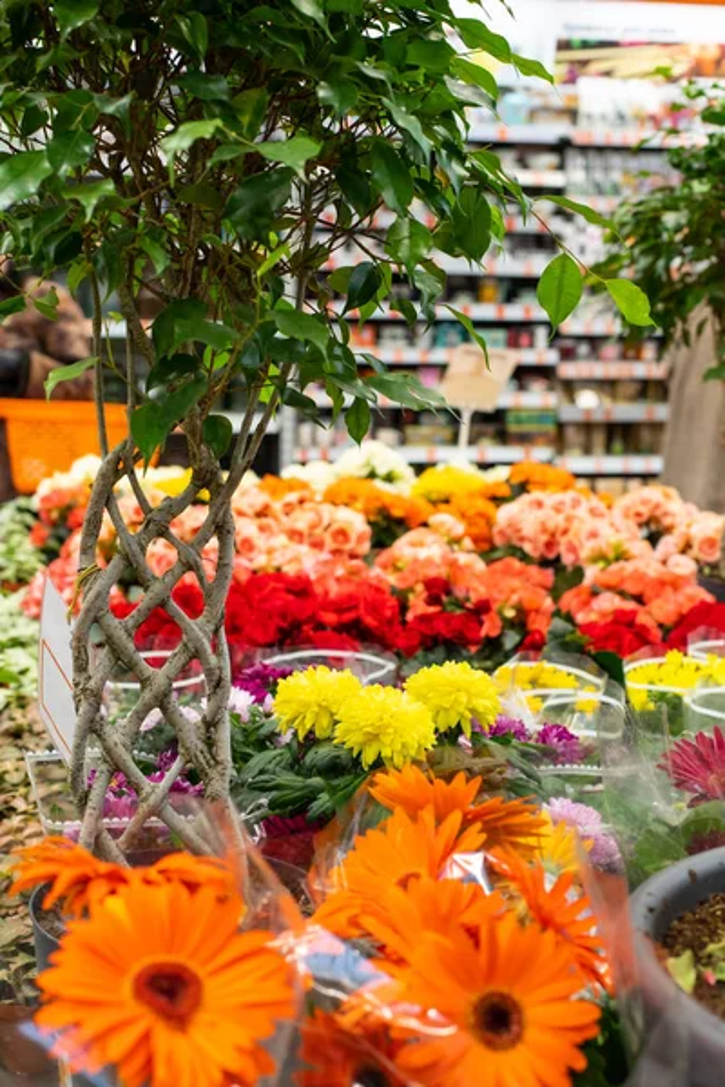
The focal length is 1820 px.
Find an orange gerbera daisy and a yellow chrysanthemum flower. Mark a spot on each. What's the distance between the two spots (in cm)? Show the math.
Orange gerbera daisy: pixel (495, 1010), depth ≈ 97.7 cm
Yellow chrysanthemum flower: pixel (385, 727), depth ≈ 133.4 cm
Gap in the image plane ≈ 12.8 cm
Depth gap = 133.4 - 97.7 = 35.7 cm
Straight-line distance = sqrt(gap in the image plane^2 + depth gap^2) = sqrt(12.8^2 + 35.7^2) = 37.9 cm
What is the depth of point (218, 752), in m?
1.32
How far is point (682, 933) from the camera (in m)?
1.09
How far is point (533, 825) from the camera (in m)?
1.18
